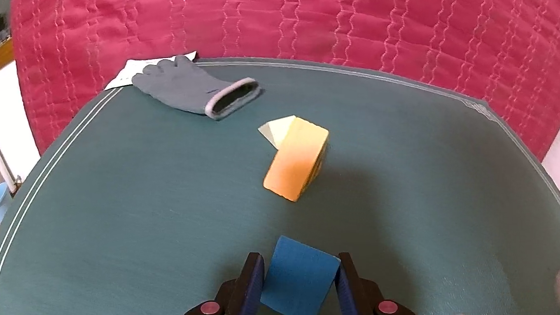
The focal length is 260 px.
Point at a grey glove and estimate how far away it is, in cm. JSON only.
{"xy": [179, 82], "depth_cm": 27.1}
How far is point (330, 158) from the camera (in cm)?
22.9
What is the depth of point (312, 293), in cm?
10.9
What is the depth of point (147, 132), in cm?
22.7
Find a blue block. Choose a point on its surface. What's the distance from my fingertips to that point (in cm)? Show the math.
Where the fingertips would meet: at (300, 259), depth ≈ 13.1 cm
Blue block: at (300, 272), depth ≈ 11.0 cm
Ahead = object depth - fingertip depth = 11.0 - 13.1 = -2.1 cm
Right of the fingertips ≈ 0.0 cm
Down from the fingertips ≈ 0.1 cm
Total distance = √(ahead² + right² + down²) = √((-2.1)² + 0.0² + 0.1²) = 2.1 cm
